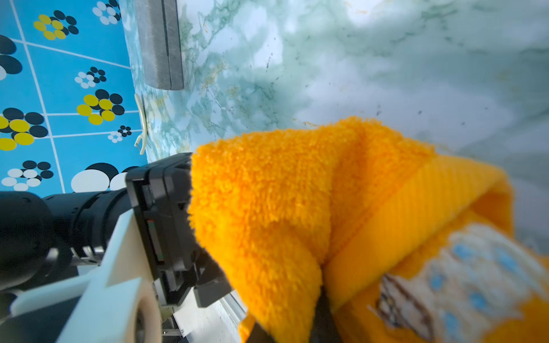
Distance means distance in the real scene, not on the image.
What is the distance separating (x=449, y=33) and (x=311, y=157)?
0.287ft

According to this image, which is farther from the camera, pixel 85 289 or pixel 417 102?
pixel 417 102

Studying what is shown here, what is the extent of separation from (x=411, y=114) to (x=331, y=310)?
94 millimetres

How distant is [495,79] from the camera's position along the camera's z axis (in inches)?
3.11

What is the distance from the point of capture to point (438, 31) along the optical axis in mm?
88

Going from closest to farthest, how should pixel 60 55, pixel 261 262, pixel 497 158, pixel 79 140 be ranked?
pixel 261 262 < pixel 497 158 < pixel 60 55 < pixel 79 140

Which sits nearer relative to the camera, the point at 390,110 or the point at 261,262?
the point at 261,262

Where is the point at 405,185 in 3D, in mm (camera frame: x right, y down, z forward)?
(36, 5, 57)

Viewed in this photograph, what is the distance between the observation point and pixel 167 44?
0.823ft

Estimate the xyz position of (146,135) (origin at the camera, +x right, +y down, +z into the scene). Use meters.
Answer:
(-0.351, -0.077, 0.482)

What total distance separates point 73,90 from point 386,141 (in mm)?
723

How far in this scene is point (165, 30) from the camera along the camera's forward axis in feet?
0.803

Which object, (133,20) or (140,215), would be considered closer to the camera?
(140,215)

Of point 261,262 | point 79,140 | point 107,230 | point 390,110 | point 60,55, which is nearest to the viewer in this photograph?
point 261,262

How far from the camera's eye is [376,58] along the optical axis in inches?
4.20

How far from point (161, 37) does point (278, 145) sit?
0.280 meters

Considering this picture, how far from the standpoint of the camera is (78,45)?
18.40 inches

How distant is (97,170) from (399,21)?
74.3 centimetres

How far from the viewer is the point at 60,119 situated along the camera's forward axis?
476 millimetres

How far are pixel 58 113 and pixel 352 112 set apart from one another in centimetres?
70.2

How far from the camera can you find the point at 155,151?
18.01 inches

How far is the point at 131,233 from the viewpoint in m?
0.113

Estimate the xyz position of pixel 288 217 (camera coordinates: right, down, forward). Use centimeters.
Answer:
(0.1, 1.4, 5.9)
